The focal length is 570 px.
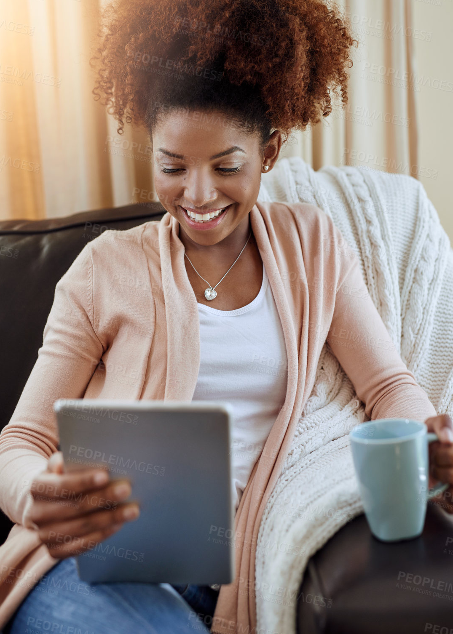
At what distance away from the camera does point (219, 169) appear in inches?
34.8

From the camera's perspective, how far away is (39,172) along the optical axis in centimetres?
148

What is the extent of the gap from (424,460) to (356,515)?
0.50ft

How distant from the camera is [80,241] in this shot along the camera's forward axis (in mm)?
1205

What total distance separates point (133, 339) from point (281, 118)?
1.47ft

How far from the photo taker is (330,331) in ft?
3.43

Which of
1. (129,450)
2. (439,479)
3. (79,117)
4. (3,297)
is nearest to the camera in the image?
(129,450)

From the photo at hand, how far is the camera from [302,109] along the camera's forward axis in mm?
1013

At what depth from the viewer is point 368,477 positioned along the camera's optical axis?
0.64 m

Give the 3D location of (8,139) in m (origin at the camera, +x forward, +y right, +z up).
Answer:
(1.45, -0.55, 0.45)

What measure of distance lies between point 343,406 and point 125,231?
50 centimetres

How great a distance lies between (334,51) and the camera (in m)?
1.00

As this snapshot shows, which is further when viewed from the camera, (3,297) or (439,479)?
(3,297)

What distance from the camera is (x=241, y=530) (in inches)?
33.6

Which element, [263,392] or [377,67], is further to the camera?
[377,67]

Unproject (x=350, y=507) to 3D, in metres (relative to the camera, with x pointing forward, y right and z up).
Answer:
(0.74, 0.16, -0.25)

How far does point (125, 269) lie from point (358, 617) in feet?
2.06

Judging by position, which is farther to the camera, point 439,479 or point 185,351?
point 185,351

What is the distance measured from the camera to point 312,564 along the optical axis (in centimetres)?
71

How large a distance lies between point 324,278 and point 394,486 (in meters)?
0.47

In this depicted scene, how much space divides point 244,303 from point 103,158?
2.44ft

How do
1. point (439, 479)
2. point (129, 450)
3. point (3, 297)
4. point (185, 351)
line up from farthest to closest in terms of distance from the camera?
point (3, 297) > point (185, 351) > point (439, 479) > point (129, 450)

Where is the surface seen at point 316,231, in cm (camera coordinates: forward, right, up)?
(108, 17, 16)
